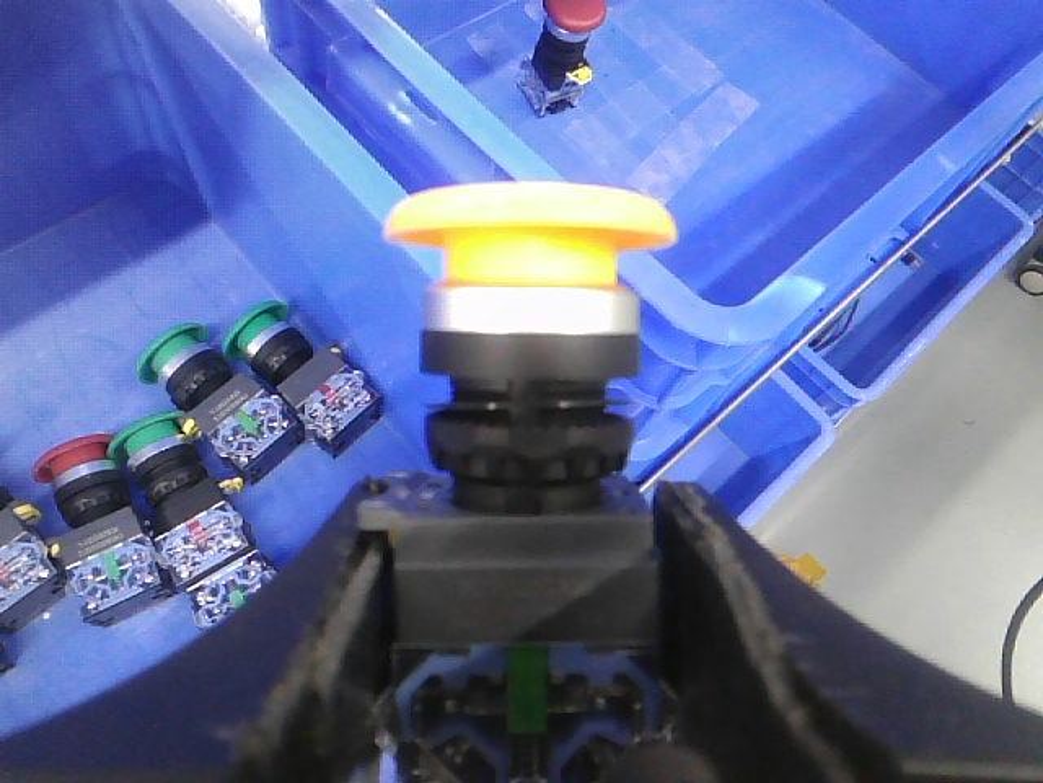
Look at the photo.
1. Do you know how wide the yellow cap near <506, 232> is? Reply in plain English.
That'd be about 11 millimetres.
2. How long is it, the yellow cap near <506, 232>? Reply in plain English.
About 32 millimetres, I think.
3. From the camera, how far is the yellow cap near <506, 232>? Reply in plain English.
About 84 millimetres.
